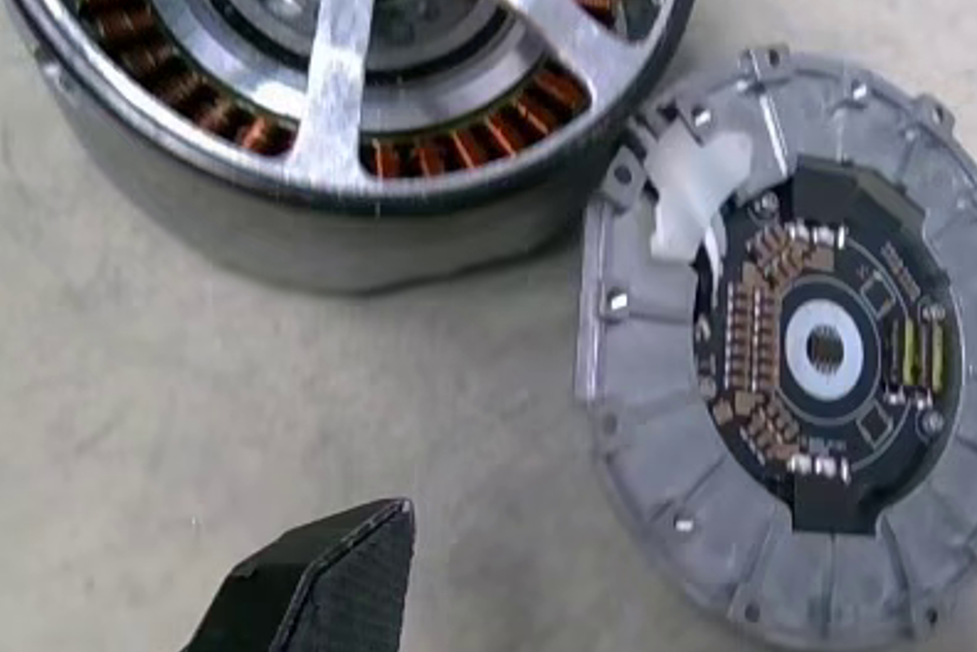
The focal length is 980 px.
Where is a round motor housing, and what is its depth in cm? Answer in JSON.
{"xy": [235, 201], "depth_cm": 11.4}
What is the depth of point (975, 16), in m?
0.194
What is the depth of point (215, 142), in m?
0.108
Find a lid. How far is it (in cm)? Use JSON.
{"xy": [817, 351], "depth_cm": 14.8}
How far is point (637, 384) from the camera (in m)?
0.133
